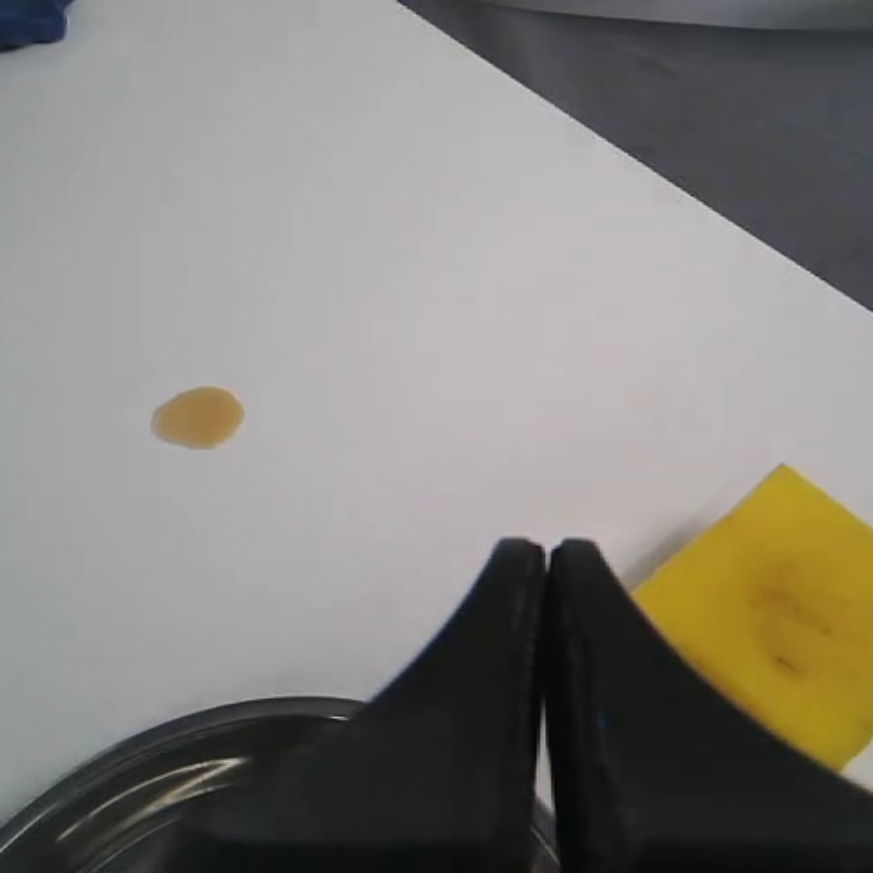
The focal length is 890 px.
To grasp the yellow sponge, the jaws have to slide right.
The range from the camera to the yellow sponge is 38.3 cm.
